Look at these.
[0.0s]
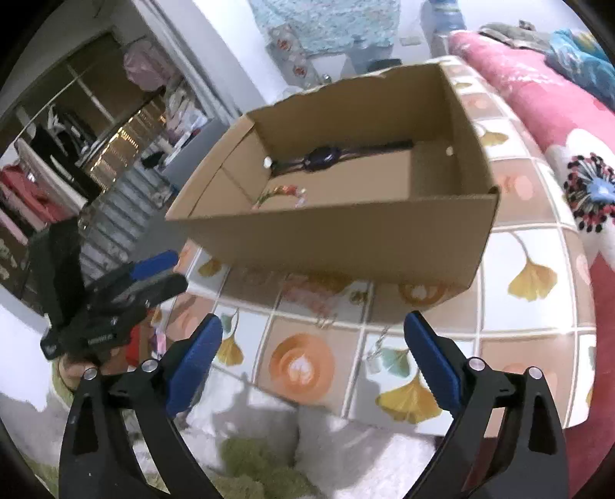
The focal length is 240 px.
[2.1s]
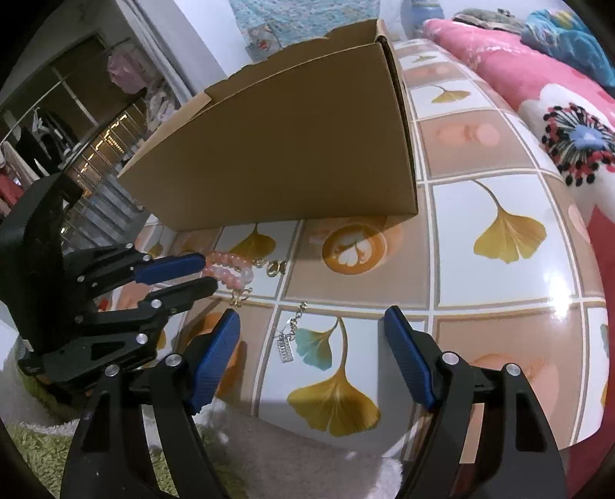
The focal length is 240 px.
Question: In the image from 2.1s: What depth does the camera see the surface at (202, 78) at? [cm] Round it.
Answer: 133 cm

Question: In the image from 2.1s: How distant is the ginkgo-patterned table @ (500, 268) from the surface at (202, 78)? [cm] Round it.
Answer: 210 cm

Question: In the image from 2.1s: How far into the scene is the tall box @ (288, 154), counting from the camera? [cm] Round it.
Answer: 13 cm

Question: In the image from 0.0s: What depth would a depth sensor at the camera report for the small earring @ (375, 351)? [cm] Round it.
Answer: 18 cm

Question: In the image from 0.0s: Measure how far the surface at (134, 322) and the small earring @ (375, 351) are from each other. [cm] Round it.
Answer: 19 cm

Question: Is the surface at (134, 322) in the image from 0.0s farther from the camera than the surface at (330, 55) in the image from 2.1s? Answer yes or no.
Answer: yes

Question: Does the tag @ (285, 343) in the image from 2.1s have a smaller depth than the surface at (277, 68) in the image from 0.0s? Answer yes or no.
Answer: yes

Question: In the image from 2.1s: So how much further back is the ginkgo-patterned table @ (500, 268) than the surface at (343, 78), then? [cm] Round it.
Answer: 2 cm

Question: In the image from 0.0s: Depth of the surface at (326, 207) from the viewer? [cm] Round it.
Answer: 13 cm

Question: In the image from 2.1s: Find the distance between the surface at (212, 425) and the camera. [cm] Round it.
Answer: 13 cm

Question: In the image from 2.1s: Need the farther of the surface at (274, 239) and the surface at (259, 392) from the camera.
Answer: the surface at (274, 239)

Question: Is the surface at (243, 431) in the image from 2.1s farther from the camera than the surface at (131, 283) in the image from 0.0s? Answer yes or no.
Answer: no

